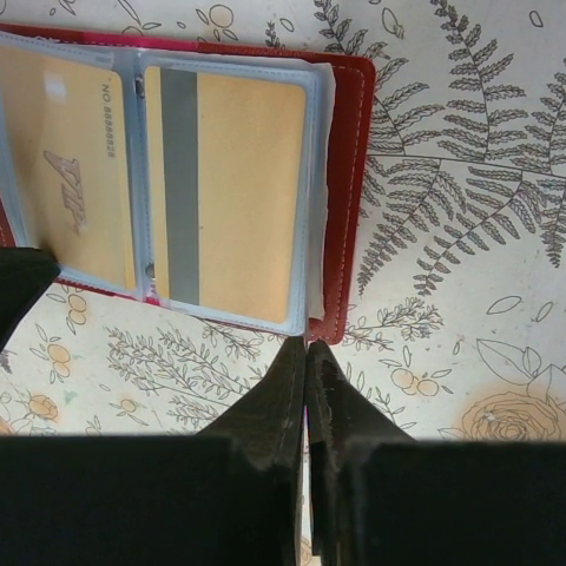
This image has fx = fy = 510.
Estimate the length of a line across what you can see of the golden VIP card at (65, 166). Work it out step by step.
Physical size ~ 8.3 cm
Opposite edges: (54, 57), (76, 269)
Size in the image = sqrt((76 - 54)**2 + (269 - 57)**2) = 213 px
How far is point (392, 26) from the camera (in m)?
0.149
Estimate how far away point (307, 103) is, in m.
0.152
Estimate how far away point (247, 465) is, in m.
0.040
